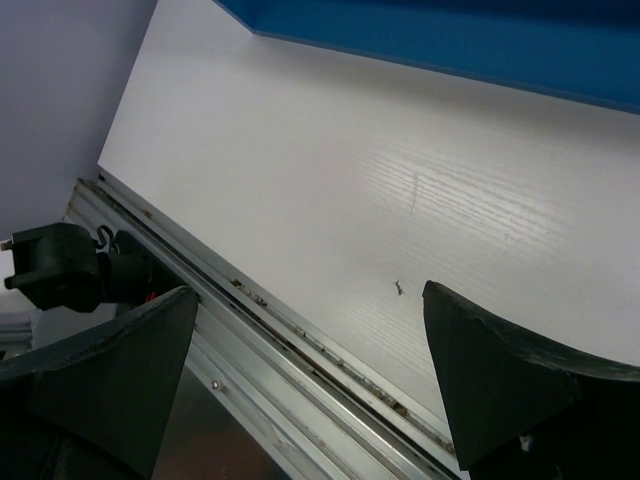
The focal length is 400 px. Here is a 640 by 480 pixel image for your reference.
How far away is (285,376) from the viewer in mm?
375

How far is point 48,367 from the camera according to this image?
7.5cm

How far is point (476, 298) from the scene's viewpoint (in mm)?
290

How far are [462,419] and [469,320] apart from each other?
29mm

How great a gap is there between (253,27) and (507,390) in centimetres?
48.2

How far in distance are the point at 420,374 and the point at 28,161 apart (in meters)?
0.661

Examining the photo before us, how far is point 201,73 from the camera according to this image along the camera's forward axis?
0.521 m

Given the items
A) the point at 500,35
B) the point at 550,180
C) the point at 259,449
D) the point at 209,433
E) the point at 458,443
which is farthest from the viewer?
the point at 209,433

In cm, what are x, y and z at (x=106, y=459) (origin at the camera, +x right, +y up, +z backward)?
(-4.9, -4.9, -8.8)

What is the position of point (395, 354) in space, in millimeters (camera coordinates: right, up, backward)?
(59, -90, -318)

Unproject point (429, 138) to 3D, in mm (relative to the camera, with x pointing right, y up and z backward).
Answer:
(90, 87, -330)

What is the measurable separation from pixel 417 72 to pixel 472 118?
7.0 cm

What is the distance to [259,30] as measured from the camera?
452 mm

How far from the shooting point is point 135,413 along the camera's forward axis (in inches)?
3.98

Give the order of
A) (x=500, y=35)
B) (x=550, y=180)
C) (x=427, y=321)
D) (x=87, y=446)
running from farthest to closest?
(x=500, y=35), (x=550, y=180), (x=427, y=321), (x=87, y=446)

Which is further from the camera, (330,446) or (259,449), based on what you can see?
(259,449)

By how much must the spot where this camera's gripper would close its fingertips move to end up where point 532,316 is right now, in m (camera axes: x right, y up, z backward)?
(0.149, -0.031, -0.119)

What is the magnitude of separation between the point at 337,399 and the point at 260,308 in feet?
0.402

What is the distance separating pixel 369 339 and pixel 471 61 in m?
0.239

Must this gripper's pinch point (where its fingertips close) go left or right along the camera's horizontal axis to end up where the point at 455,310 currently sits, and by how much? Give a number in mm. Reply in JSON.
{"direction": "right", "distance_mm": 44}

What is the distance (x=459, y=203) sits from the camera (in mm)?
307

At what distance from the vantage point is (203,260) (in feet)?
1.528

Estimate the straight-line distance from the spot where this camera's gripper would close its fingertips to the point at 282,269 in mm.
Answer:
248

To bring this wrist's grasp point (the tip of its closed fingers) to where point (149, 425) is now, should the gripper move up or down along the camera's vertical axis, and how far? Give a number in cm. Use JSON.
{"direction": "down", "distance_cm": 3.2}

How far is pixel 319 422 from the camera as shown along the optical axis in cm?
34.6

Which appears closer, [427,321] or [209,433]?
[427,321]

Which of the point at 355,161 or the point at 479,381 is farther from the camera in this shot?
the point at 355,161
